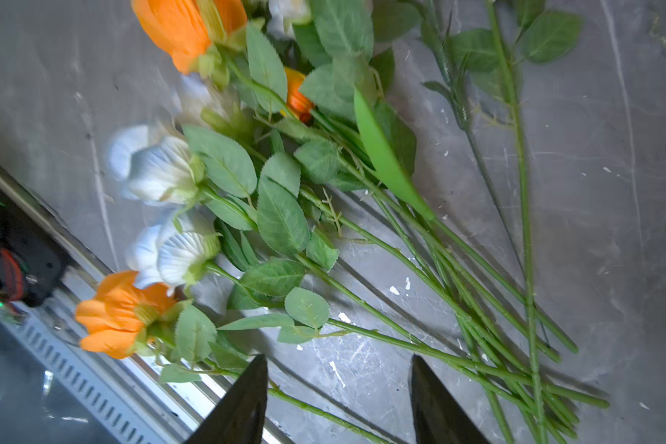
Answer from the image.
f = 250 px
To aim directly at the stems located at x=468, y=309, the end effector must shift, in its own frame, down.
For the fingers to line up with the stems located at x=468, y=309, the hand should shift 11.9 cm to the right.
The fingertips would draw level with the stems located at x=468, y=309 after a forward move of 10.9 cm.
